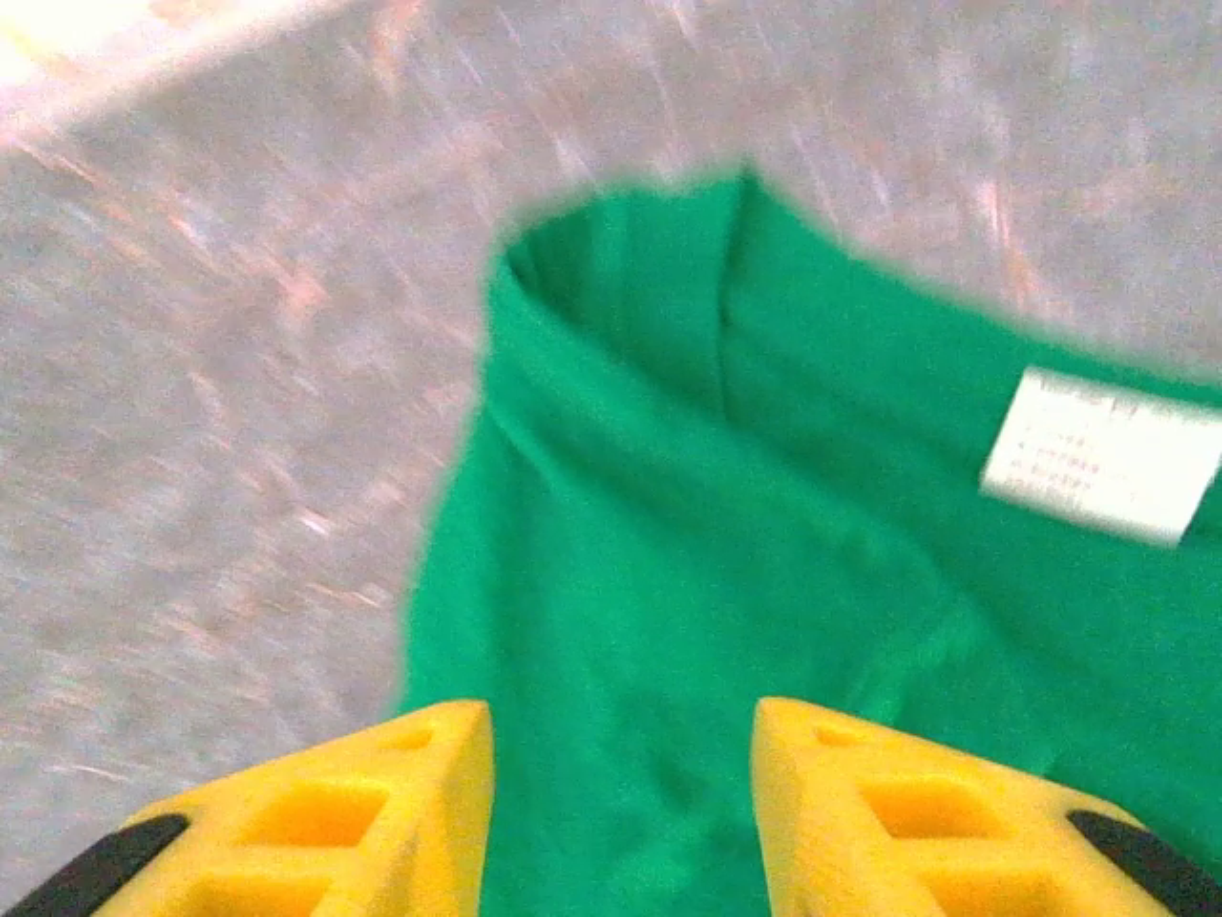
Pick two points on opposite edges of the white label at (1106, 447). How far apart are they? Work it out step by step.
Physical size: about 2.4 cm
Edge pixels: (1087, 525), (1121, 388)
Apparent size = sqrt((1121 - 1087)^2 + (525 - 388)^2) = 141 px
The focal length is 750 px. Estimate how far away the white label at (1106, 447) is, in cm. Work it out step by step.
Depth = focal length * physical size / apparent size = 750 * 2.4 / 141 = 12.8 cm
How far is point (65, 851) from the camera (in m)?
0.21
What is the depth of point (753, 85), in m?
0.16
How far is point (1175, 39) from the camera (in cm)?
12.9
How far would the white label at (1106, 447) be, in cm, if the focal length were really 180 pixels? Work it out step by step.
Depth = focal length * physical size / apparent size = 180 * 2.4 / 141 = 3.1 cm
